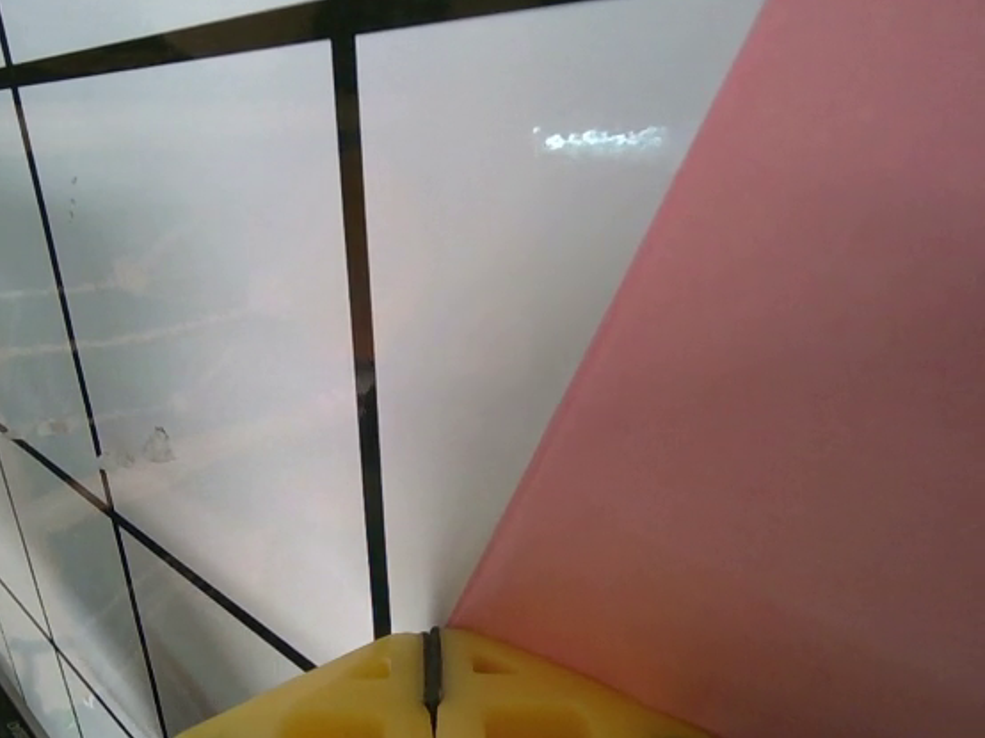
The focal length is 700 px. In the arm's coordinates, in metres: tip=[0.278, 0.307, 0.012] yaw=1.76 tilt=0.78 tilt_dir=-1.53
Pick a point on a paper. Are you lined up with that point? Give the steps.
Paper: at (776, 422)
Going straight down, the gripper lands at: (449, 659)
Gap right in the image ≈ 0.036 m
Gap up in the image ≈ 0.044 m
Image right, in the arm's axes = (cos(yaw), sin(yaw)) = (cos(1.76), sin(1.76)) = (-0.188, 0.982)
Image up, in the arm's axes = (-sin(yaw), cos(yaw)) = (-0.982, -0.188)
Move = gap right * image right + gap up * image up = 0.036 * (-0.188, 0.982) + 0.044 * (-0.982, -0.188) = (-0.050, 0.027) m
Target = tip + move = (0.278, 0.307) + (-0.050, 0.027) = (0.228, 0.334) m
Distance to move = sqrt((-0.050)^2 + 0.027^2) = 0.057 m
Lined up (within 0.02 m)? 0.057 >= 0.02, so no
